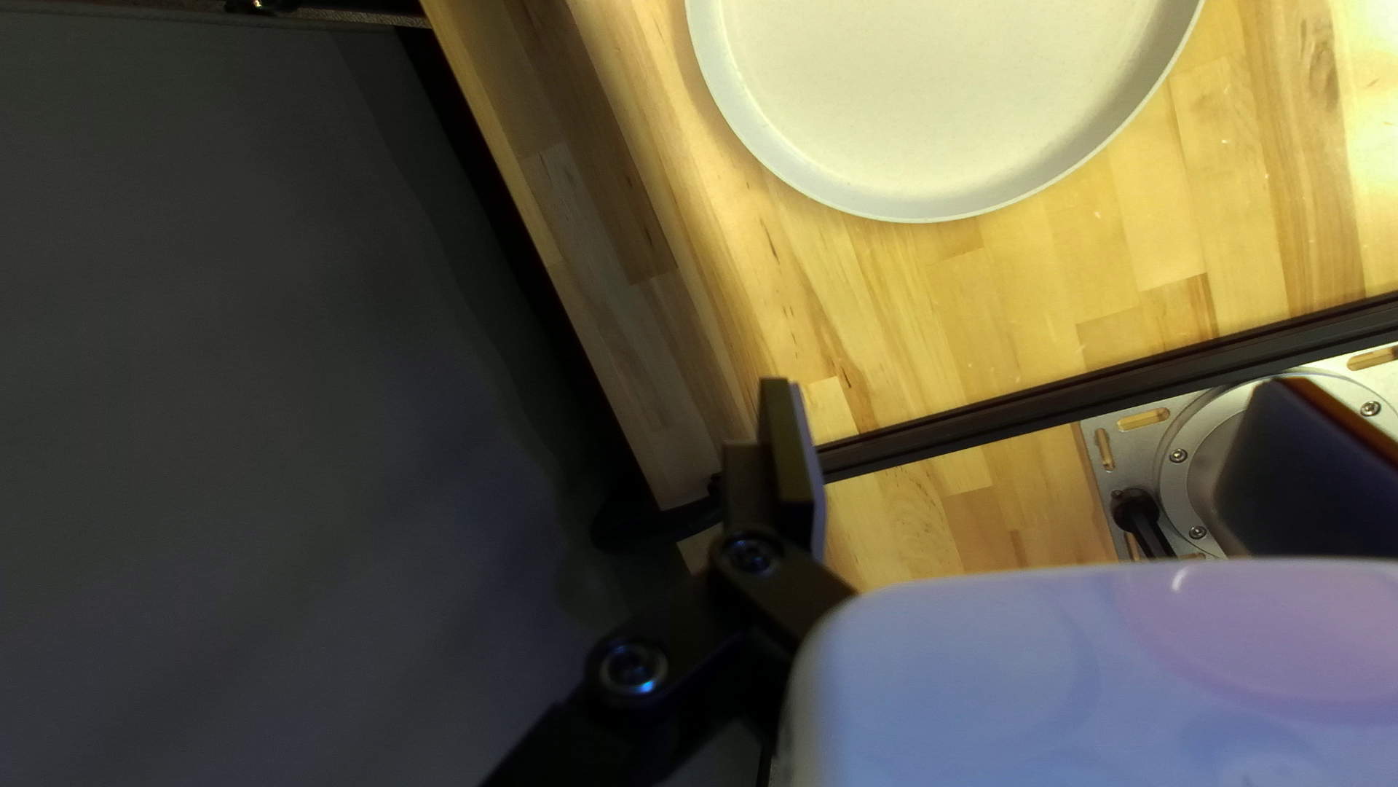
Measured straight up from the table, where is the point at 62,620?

Its height is 28.5 centimeters.

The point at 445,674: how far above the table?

Its height is 14.7 centimeters.

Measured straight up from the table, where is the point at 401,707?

Its height is 18.4 centimeters.

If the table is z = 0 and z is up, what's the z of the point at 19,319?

It's 23.0 centimeters up.

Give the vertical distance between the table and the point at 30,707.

It's 31.0 centimeters up.

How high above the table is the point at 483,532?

It's 5.2 centimeters up.

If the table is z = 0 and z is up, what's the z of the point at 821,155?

It's 0.0 centimeters up.

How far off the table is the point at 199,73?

Its height is 6.5 centimeters.

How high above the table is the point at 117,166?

It's 14.7 centimeters up.

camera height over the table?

The camera is at 46.5 centimeters.

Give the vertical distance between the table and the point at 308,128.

It's 0.0 centimeters up.

